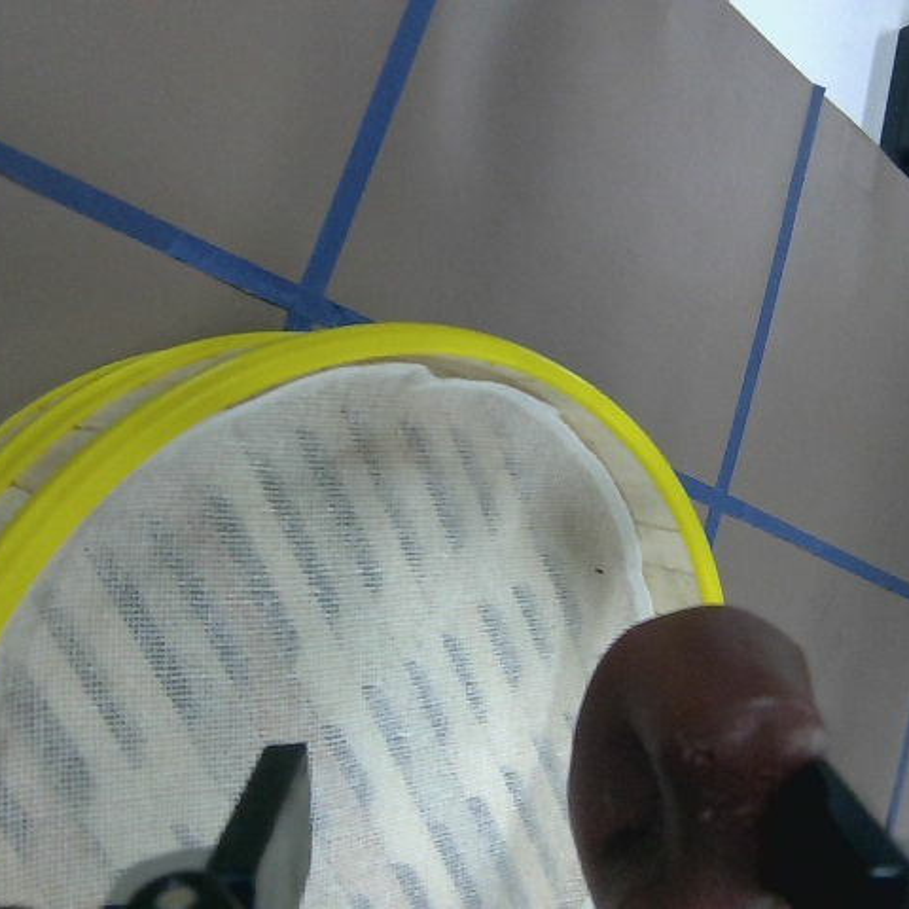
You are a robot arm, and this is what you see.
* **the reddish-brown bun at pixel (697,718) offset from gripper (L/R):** 0.03m right
